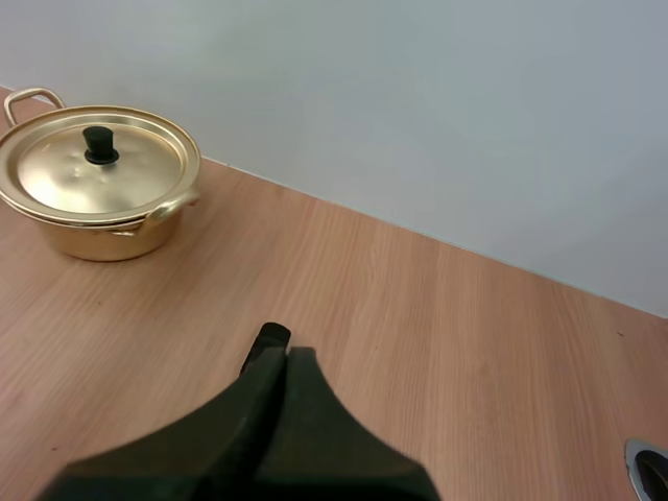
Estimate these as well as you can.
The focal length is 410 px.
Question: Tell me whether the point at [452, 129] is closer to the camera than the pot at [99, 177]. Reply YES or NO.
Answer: NO

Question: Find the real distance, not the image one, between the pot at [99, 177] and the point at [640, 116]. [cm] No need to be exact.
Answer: 48 centimeters

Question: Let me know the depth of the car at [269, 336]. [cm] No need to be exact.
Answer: 35 centimeters

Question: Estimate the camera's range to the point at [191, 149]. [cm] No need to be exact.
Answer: 40 centimeters

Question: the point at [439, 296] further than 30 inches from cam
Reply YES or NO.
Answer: NO

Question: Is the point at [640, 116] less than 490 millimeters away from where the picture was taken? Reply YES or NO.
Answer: YES

